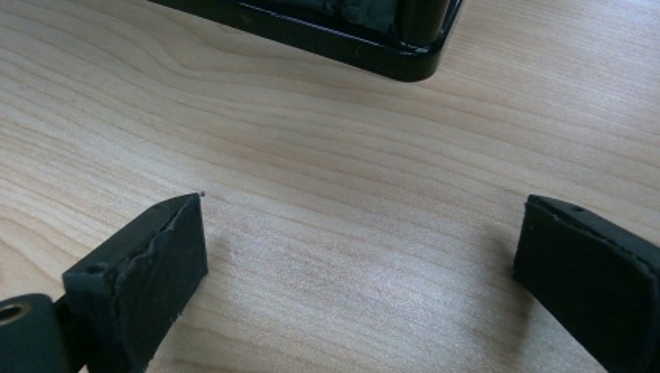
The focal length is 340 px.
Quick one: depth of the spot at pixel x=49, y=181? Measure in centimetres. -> 11.3 cm.
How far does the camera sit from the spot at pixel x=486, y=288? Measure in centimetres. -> 9.6 cm.
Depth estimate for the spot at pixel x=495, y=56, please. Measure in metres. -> 0.138 m.
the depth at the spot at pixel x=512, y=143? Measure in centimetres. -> 11.8 cm.
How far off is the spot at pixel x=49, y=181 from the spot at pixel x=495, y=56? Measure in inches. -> 6.8 in.
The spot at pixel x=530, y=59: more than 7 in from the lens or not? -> No.
